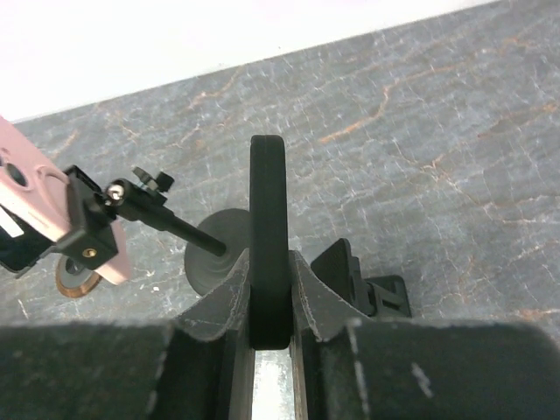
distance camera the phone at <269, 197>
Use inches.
about 4.6 inches
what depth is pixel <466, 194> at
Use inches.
about 13.3 inches
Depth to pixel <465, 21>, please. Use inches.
about 16.5 inches
